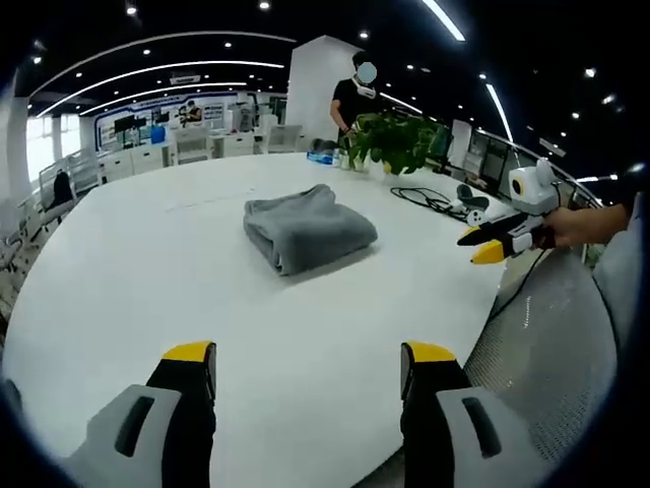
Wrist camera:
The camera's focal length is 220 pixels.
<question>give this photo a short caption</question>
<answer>folded gray cloth on a white table</answer>
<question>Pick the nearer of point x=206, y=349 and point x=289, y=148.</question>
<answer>point x=206, y=349</answer>
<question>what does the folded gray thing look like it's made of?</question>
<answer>soft fabric, maybe fleece or terry</answer>
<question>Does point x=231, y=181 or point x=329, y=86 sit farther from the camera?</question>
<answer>point x=329, y=86</answer>
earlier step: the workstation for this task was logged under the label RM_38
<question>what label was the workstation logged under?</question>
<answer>the workstation was logged under RM_38.</answer>
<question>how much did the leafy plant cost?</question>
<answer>can't tell from a photo</answer>
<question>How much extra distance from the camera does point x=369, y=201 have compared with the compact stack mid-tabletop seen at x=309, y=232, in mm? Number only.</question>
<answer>295</answer>
